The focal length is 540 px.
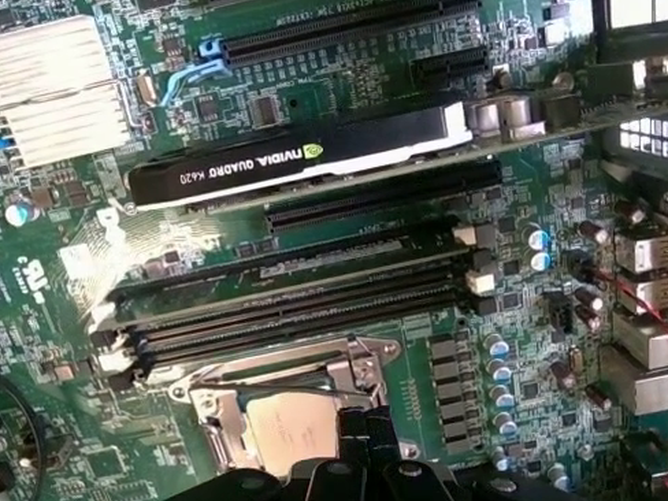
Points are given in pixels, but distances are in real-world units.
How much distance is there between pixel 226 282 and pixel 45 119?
0.085m

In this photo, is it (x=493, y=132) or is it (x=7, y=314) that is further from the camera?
(x=7, y=314)

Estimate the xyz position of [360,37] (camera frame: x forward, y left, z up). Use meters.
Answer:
(0.189, -0.009, 0.074)

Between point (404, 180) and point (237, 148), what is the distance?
0.287 feet

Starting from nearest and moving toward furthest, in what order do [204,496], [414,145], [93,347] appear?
[204,496] < [414,145] < [93,347]

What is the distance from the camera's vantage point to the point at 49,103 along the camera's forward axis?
0.609 feet

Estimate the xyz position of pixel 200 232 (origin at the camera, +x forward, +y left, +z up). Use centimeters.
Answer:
(21.3, 5.3, 0.7)

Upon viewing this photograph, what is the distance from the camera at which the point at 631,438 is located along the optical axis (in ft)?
0.831

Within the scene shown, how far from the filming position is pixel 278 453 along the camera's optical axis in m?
0.238

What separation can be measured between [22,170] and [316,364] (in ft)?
0.456

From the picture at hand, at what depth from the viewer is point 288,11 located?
190mm

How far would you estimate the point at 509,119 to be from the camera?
0.146 m

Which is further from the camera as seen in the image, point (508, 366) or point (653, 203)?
point (508, 366)

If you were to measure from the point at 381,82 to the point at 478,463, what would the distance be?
18.0cm

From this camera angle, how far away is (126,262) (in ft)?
0.705

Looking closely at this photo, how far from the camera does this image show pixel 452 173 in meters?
0.202

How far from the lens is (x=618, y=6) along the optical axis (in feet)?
0.609

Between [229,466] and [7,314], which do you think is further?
[229,466]

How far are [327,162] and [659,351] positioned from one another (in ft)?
0.518

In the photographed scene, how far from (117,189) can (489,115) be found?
0.139m

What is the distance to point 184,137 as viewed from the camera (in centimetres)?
20.1

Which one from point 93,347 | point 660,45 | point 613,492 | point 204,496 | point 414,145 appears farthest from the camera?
point 613,492

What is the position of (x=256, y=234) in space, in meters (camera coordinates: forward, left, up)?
(0.214, 0.031, 0.006)
